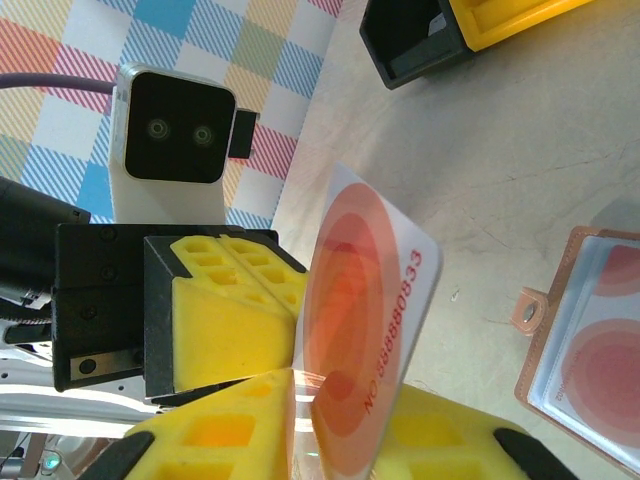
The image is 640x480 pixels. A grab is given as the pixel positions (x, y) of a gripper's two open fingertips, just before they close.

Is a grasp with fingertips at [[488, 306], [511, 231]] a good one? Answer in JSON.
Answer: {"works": false, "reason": "misses"}

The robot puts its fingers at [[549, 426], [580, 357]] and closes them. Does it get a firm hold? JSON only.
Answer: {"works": false, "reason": "finger_hits_object"}

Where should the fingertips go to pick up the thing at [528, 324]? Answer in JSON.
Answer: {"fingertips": [[533, 354], [566, 280]]}

